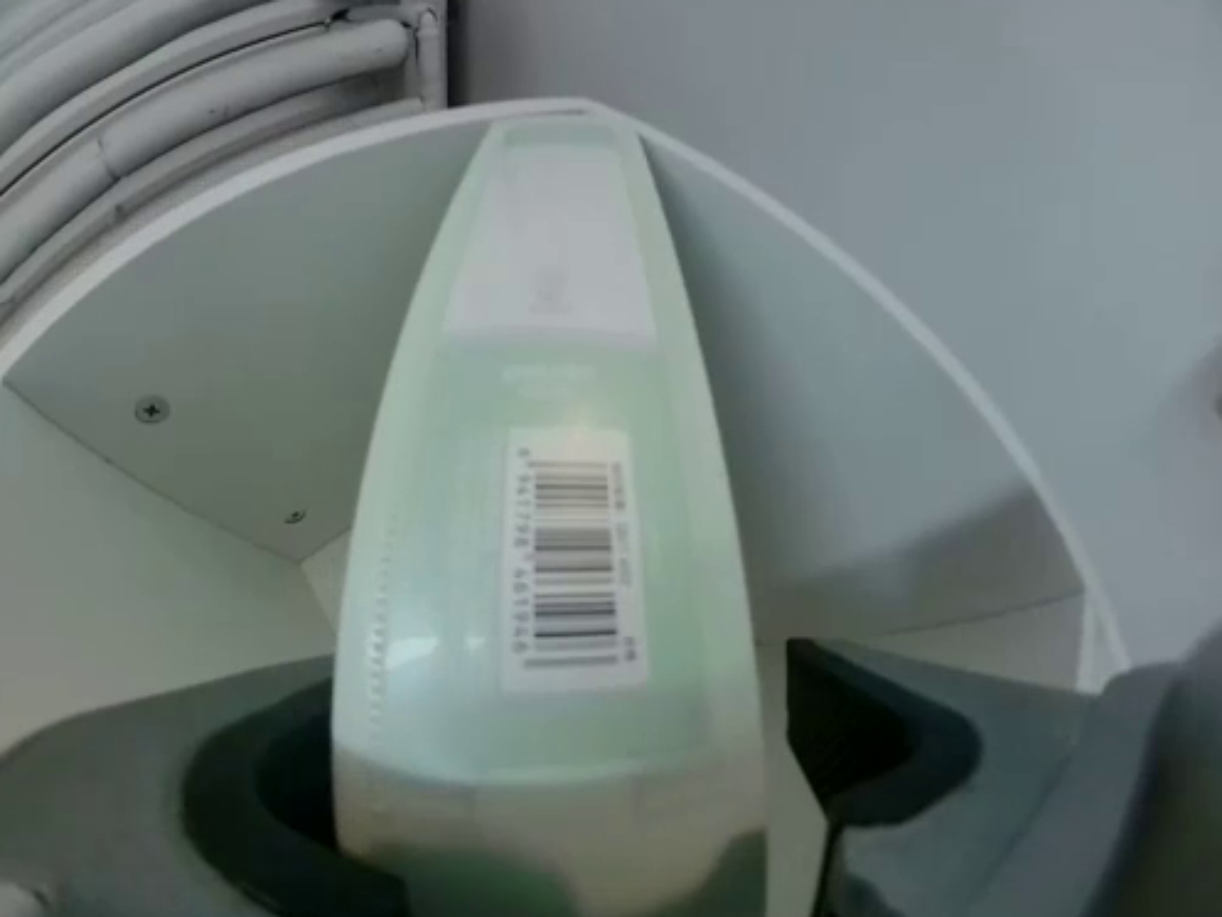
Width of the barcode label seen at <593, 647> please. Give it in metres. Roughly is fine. 0.02 m
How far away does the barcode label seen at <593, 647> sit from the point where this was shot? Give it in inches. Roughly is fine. 2 in
